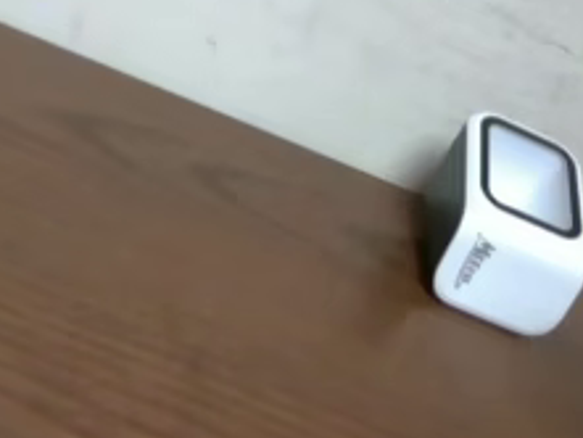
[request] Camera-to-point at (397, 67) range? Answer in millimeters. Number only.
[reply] 614
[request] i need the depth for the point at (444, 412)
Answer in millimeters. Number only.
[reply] 434
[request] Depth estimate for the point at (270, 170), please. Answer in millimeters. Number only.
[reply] 581
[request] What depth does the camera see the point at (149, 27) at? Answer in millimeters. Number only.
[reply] 594
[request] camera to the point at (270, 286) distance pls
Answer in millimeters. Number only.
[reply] 461
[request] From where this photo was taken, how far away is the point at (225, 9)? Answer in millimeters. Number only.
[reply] 590
